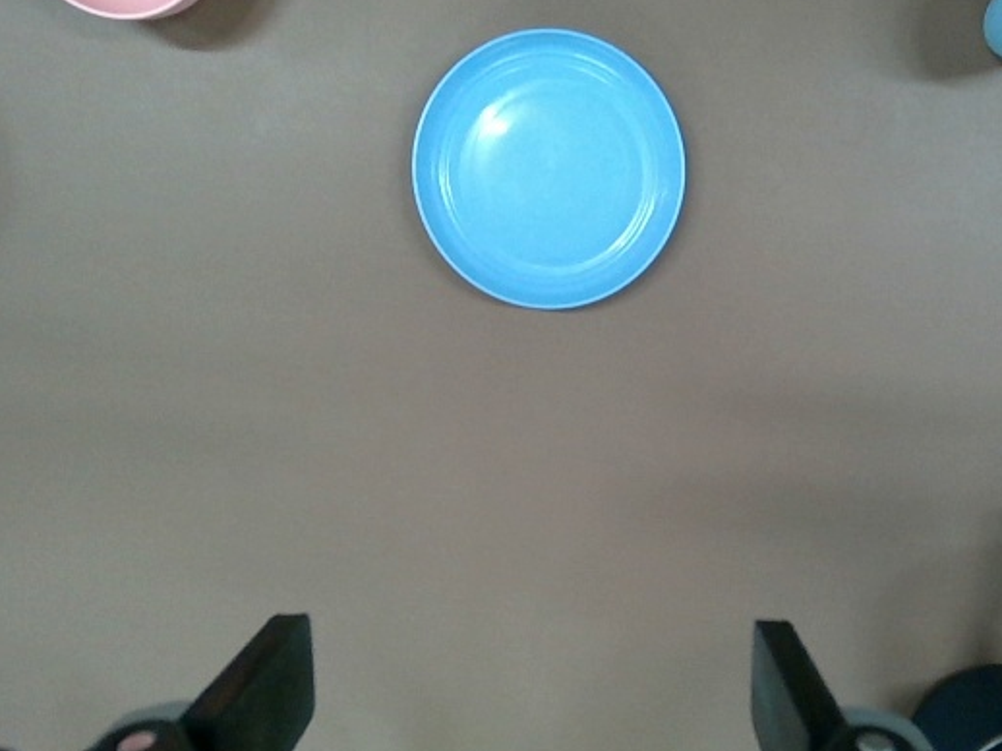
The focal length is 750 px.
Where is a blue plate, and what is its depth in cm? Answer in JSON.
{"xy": [548, 150], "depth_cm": 55.8}
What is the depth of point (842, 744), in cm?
10.6
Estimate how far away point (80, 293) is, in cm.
58.1
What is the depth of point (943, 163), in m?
0.570
